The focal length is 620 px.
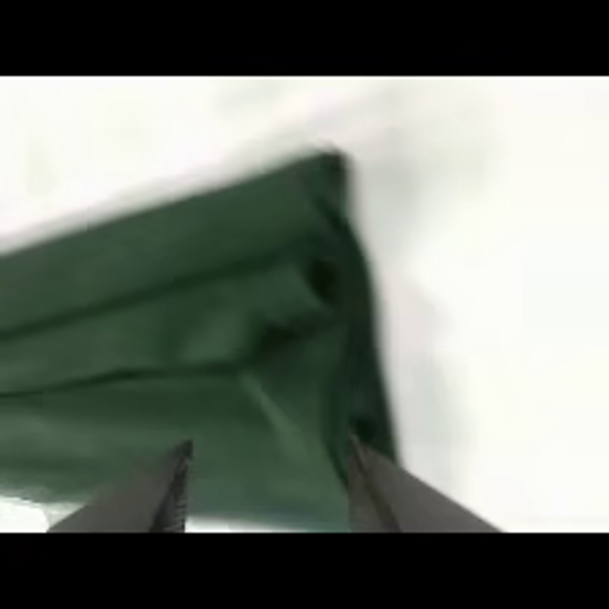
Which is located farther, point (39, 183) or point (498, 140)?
point (39, 183)

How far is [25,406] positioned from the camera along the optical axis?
38.0cm

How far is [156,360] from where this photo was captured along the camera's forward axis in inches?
12.73

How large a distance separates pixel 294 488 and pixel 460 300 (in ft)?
0.417

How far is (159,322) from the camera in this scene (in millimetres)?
314

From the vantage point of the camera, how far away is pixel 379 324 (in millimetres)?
260

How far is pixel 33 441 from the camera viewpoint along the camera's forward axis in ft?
1.272

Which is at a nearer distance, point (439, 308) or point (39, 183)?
point (439, 308)

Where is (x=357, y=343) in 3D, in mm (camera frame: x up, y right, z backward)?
(-2, 39, -263)

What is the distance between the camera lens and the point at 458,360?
24.5 cm

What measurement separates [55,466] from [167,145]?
0.702ft

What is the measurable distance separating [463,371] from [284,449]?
0.096 meters

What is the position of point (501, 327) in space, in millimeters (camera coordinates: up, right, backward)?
(4, 87, -230)

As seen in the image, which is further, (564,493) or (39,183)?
(39,183)

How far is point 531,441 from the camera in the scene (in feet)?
0.780

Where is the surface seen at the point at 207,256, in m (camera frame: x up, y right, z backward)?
(0.038, -0.026, -0.287)

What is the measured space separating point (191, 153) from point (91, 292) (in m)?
0.096

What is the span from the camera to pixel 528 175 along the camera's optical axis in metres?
0.205

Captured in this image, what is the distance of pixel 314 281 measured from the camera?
0.849ft

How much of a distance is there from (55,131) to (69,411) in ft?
0.518

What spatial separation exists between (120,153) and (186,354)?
108 mm
